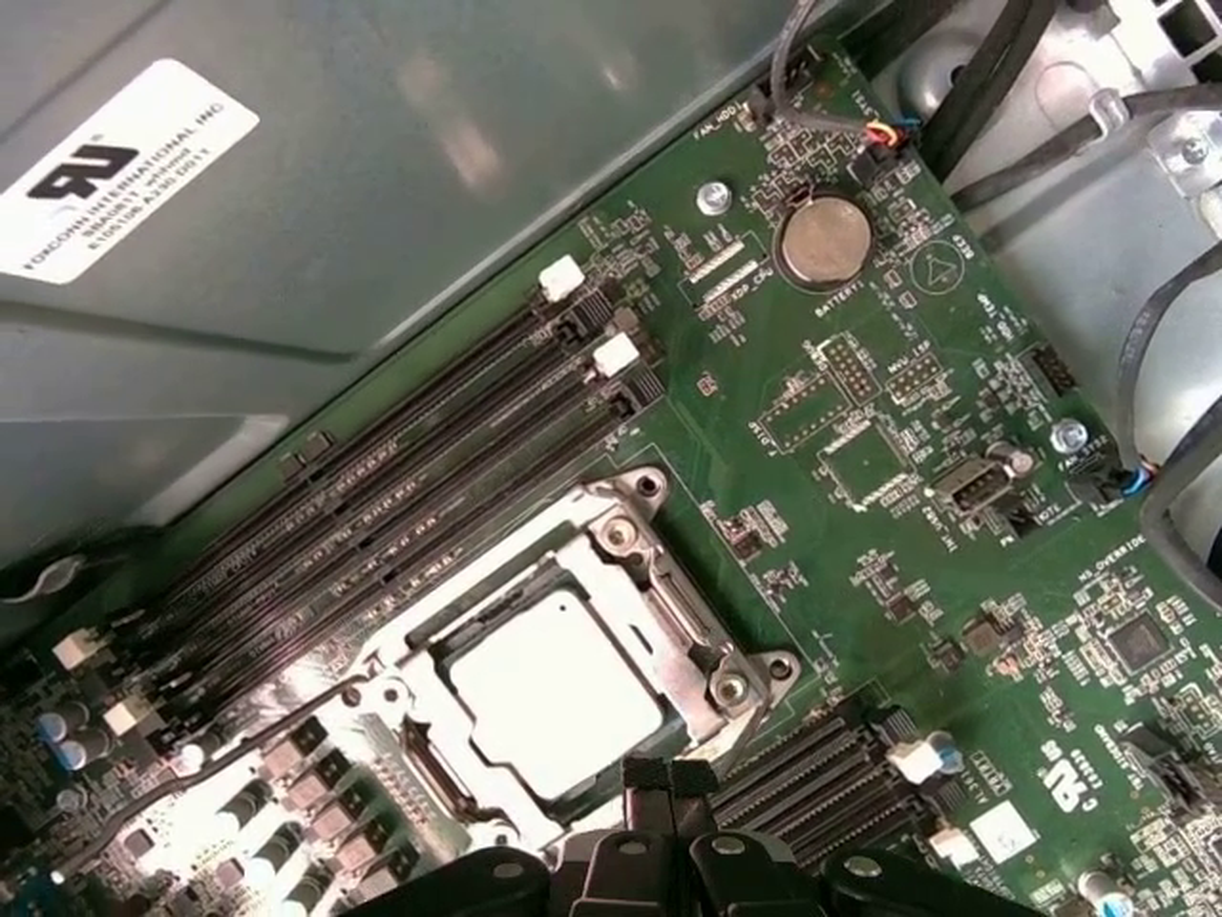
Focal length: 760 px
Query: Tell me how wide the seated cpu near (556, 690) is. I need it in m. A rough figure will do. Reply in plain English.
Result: For the seated cpu near (556, 690), the width is 0.04 metres.
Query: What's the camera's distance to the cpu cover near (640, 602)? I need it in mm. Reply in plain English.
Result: From the lens, the cpu cover near (640, 602) is about 180 millimetres away.
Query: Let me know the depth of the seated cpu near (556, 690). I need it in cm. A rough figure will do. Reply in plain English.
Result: From the viewpoint of this photo, the seated cpu near (556, 690) is 18 centimetres away.
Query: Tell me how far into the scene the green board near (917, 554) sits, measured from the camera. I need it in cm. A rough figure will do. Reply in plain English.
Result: Measured from the camera, the green board near (917, 554) is 18 centimetres away.
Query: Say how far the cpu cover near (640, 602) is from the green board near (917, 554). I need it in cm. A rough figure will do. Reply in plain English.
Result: The vector from the cpu cover near (640, 602) to the green board near (917, 554) has a length of 7 centimetres.
